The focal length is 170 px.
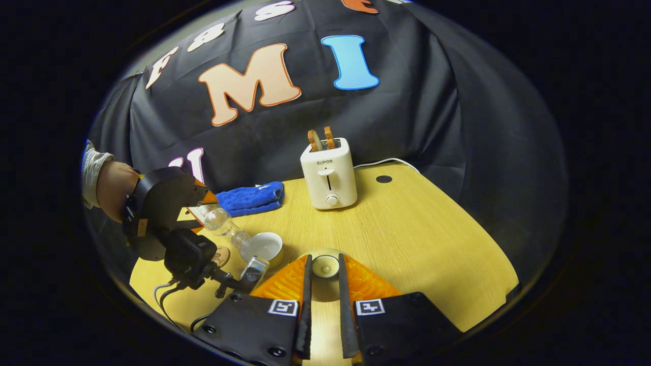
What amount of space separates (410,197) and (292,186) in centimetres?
43.1

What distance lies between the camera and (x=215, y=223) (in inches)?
9.40

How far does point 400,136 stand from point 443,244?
46.4 cm

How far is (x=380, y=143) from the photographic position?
57.8 centimetres

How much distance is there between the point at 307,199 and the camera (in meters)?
0.52

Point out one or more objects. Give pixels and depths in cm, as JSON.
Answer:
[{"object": "yellow table", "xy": [417, 239], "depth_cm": 27.1}, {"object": "folded blue cloth", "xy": [249, 198], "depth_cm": 54.5}, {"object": "teacup lid", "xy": [325, 260], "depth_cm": 13.2}, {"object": "tilted bottle", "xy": [224, 226], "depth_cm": 25.1}, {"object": "white toaster", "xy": [328, 175], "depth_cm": 37.6}]

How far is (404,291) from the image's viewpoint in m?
0.18

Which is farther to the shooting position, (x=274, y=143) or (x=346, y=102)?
(x=274, y=143)

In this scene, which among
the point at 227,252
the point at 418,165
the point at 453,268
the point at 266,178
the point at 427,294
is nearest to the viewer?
the point at 427,294

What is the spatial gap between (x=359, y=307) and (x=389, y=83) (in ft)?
2.17

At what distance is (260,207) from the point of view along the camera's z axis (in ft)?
1.62

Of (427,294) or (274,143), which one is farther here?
(274,143)

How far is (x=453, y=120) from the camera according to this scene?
0.47 meters

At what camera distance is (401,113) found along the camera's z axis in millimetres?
499

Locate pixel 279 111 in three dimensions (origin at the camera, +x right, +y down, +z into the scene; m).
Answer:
(-0.178, -0.327, 0.543)

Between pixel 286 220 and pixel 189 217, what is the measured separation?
518 millimetres

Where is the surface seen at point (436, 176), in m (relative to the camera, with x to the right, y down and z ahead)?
(0.483, -0.054, 0.604)

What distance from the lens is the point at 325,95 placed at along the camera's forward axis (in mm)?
509
